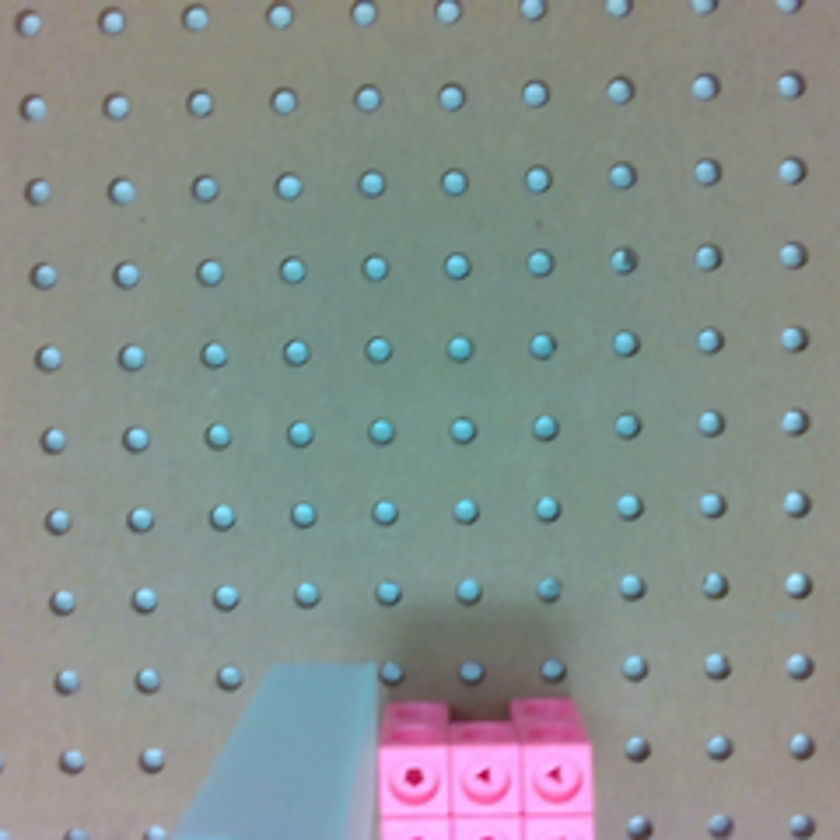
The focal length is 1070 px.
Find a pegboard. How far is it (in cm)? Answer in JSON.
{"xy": [491, 348], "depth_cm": 32.8}
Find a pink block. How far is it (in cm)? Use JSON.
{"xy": [484, 743], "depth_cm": 29.8}
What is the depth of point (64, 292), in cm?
32.9
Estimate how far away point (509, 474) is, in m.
0.330
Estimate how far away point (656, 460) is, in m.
0.329
